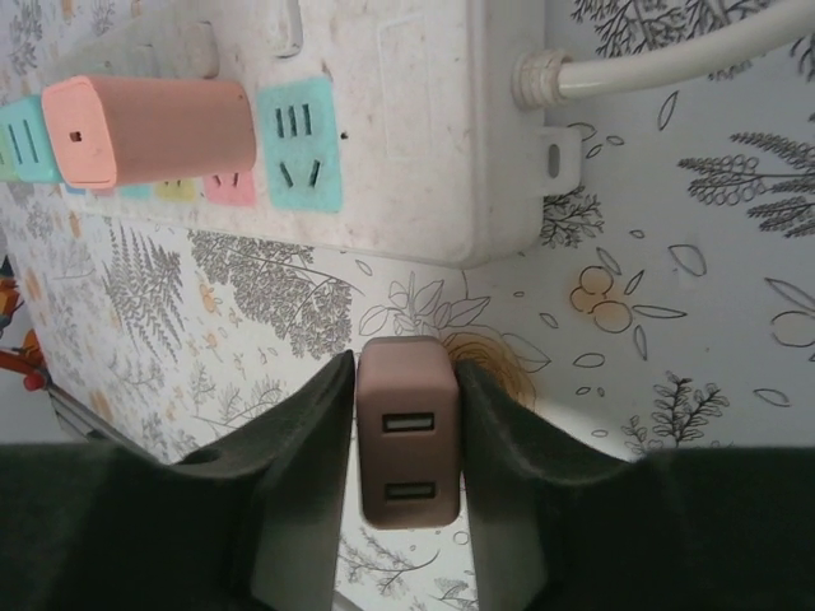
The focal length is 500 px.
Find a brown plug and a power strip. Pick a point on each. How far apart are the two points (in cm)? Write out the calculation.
Brown plug: at (409, 413), depth ≈ 12.0 cm
Power strip: at (400, 152), depth ≈ 11.5 cm
Difference in the image plane ≈ 6.1 cm
Depth difference = 12.0 - 11.5 = 0.5 cm
Distance = √(difference in the image plane² + depth difference²) = √(6.1² + 0.5²) = 6.1 cm
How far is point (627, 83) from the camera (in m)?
0.09
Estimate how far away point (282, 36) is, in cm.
12.9
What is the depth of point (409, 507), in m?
0.12
